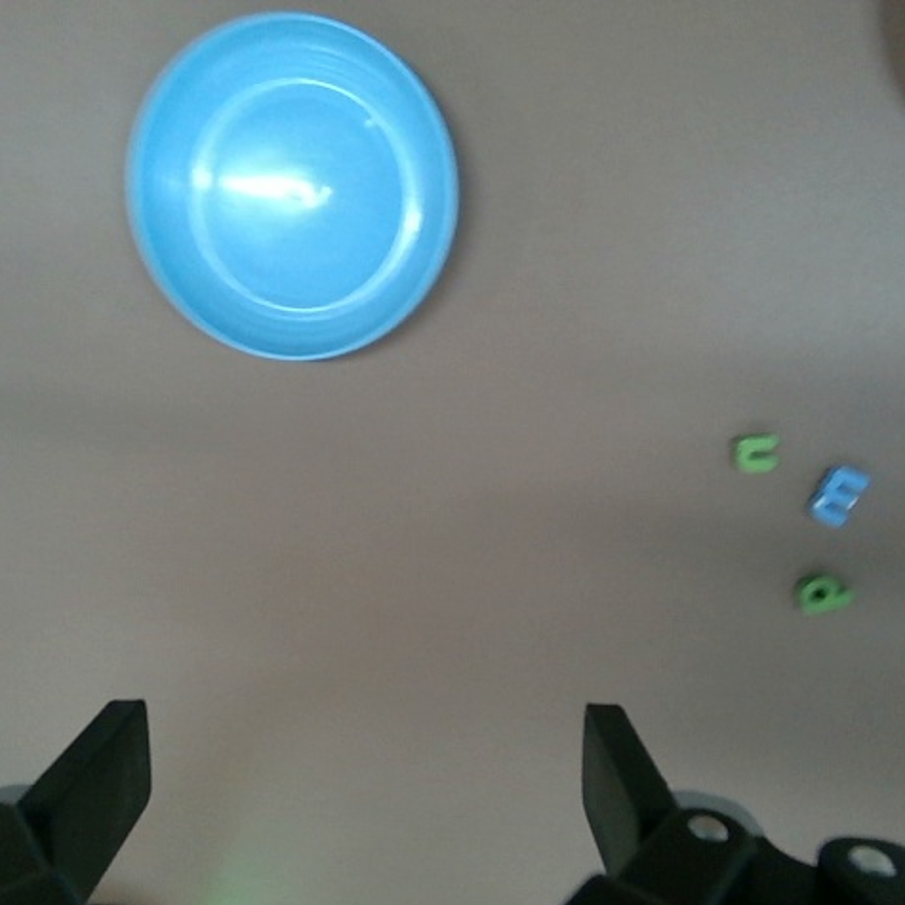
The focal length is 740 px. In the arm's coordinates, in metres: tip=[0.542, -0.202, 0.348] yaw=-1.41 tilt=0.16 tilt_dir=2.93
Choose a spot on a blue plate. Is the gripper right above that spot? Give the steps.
Blue plate: at (292, 185)
Where the gripper would land: (426, 436)
Offset right in the picture ≈ -0.081 m
Offset up in the picture ≈ 0.163 m
Picture right, in the arm's axes = (cos(yaw), sin(yaw)) = (cos(-1.41), sin(-1.41)) = (0.160, -0.987)
Picture up, in the arm's axes = (-sin(yaw), cos(yaw)) = (0.987, 0.160)
Move = offset right · picture right + offset up · picture up = -0.081 · (0.160, -0.987) + 0.163 · (0.987, 0.160) = (0.148, 0.106) m
New position = tip + move = (0.542, -0.202) + (0.148, 0.106) = (0.690, -0.096) m
Length of the move = √(0.148² + 0.106²) = 0.182 m
Lined up (within 0.02 m)? 0.182 ≥ 0.02, so no
